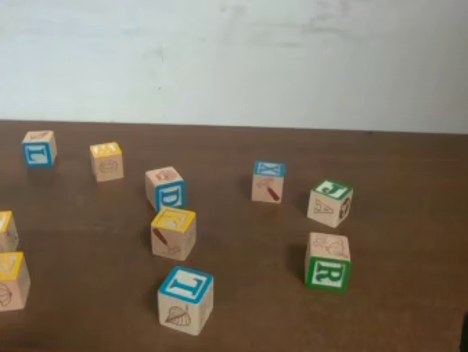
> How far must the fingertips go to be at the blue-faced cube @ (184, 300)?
20.9 cm
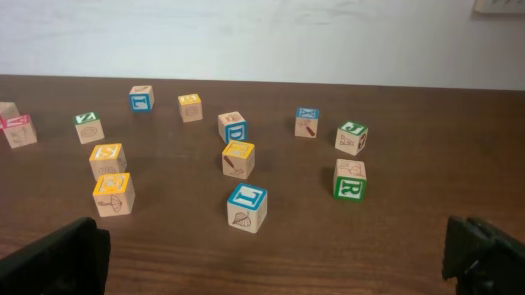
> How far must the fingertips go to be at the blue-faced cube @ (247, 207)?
20.9 cm
